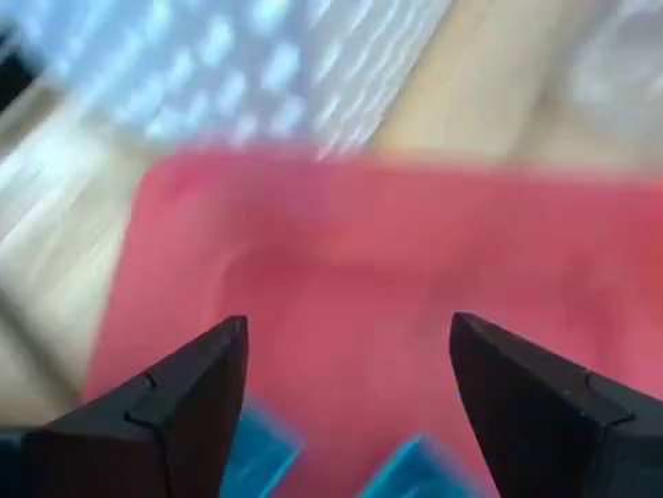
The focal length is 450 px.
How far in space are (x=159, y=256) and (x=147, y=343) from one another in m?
0.030

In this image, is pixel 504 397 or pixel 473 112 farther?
pixel 473 112

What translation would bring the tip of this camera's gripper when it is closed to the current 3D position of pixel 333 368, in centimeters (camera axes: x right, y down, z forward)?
(-0.5, 2.7, 6.7)

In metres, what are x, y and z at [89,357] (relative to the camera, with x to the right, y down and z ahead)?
(-0.099, 0.044, 0.176)

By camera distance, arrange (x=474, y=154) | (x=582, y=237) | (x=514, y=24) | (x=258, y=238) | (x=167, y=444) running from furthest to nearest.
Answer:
(x=514, y=24), (x=474, y=154), (x=258, y=238), (x=582, y=237), (x=167, y=444)

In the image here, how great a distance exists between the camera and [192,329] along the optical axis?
0.580 ft

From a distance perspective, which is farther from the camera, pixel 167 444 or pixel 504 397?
pixel 504 397

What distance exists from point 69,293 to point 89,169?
0.202ft

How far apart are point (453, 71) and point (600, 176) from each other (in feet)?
0.281

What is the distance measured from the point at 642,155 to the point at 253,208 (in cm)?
18.1

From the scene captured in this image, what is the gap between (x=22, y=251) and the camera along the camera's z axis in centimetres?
19.5

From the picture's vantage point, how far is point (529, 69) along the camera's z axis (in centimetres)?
23.0

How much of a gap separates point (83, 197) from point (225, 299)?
87 mm

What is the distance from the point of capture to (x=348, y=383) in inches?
6.87

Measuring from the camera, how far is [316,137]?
0.155 m

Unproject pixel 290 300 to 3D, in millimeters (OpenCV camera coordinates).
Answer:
(-17, 22, 186)

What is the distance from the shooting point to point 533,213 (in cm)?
15.7

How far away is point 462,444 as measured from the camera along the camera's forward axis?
0.167 metres

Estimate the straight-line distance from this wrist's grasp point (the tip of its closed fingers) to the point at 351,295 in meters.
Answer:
0.078

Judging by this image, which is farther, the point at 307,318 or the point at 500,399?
the point at 307,318

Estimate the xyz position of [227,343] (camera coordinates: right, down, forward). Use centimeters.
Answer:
(-2.0, 1.8, 8.6)

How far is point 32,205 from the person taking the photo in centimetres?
20.3

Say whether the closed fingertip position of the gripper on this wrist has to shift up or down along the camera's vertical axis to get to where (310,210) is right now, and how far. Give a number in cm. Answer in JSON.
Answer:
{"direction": "up", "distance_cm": 3.5}

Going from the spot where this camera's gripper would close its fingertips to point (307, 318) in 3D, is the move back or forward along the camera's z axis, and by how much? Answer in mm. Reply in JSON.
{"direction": "forward", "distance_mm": 74}

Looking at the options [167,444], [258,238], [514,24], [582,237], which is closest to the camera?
[167,444]

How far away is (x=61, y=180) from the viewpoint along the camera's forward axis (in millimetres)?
207

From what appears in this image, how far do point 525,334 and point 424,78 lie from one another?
132 millimetres
